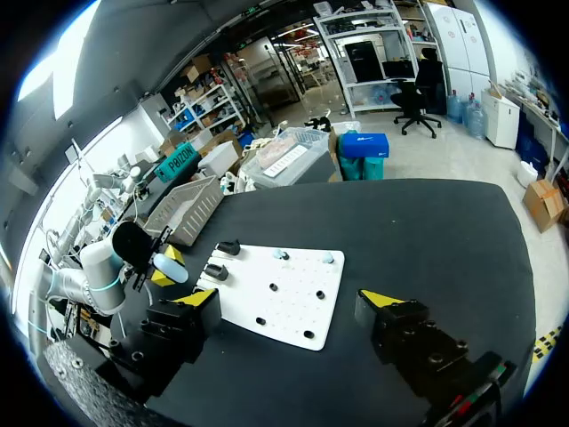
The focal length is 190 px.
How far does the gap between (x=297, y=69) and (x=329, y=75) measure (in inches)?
36.08

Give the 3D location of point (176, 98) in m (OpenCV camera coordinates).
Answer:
(-2.846, -3.184, 3.340)

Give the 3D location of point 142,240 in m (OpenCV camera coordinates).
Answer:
(-0.261, 0.031, 0.261)

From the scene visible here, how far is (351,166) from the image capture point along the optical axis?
1.264 metres

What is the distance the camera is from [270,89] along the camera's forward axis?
4.515 metres

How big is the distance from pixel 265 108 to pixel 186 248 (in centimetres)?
392.2

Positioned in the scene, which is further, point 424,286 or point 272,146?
point 272,146

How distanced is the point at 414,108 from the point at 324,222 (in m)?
2.405

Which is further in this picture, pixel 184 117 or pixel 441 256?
pixel 184 117

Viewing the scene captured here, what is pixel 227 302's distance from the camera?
30.9cm

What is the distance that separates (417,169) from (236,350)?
177.3 centimetres

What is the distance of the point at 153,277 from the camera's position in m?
0.215

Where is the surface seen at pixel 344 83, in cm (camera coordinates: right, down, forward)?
(86.2, -215.9, 219.8)

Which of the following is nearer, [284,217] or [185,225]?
[284,217]

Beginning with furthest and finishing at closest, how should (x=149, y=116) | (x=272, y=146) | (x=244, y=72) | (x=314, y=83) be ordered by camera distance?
(x=314, y=83) > (x=149, y=116) > (x=244, y=72) > (x=272, y=146)

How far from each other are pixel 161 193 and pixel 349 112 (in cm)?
309.9

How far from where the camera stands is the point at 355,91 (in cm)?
228.6

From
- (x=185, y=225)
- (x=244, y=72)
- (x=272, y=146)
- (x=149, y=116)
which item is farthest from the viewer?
(x=149, y=116)

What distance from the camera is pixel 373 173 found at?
3.831 ft

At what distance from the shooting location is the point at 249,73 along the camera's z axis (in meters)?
2.773

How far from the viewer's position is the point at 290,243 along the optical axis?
355mm

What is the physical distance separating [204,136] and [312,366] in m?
3.367

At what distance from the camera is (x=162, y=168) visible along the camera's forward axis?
121.5 centimetres
